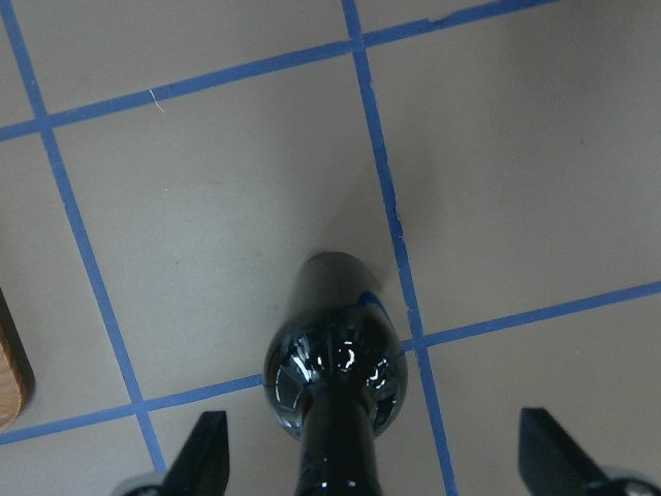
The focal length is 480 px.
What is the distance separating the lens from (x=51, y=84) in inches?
13.77

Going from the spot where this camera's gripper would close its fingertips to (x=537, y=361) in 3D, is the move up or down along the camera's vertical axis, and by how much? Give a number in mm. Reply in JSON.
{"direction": "down", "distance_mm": 37}

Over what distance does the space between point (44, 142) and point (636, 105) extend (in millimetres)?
446

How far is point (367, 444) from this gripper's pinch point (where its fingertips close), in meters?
0.016

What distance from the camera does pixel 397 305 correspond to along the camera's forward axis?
0.387m

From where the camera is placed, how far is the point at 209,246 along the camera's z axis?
14.78 inches

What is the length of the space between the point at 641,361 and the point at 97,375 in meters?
0.455

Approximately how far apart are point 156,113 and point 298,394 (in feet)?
0.810

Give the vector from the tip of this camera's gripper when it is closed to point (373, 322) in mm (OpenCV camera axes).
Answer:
(7, -22, 71)

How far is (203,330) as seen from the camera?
0.389 m

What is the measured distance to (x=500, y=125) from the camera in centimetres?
36.0

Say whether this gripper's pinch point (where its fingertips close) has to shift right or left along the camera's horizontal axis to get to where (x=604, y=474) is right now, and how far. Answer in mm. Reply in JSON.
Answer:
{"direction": "right", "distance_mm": 52}

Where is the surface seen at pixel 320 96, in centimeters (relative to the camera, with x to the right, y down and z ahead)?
(-1.1, -11.2, 35.4)

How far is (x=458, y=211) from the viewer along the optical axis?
373 millimetres

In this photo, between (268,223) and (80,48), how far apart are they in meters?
0.185

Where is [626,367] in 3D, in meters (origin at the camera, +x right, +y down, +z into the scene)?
(0.245, 0.101, 0.401)

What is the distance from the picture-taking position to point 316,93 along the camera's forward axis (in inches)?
13.93

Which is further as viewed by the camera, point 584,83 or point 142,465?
point 142,465

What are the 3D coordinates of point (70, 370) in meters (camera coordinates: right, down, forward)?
(-0.219, 0.102, 0.394)

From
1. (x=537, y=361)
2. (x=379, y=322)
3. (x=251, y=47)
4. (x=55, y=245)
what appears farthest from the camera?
(x=537, y=361)

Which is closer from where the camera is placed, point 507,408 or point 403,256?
point 403,256

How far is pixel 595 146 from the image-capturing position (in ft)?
1.195

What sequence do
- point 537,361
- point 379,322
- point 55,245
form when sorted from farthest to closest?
point 537,361 → point 55,245 → point 379,322

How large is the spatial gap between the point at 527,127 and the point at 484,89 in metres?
0.044

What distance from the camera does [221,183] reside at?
0.366 metres

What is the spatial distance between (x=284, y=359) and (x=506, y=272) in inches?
9.01

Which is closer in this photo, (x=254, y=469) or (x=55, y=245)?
(x=55, y=245)
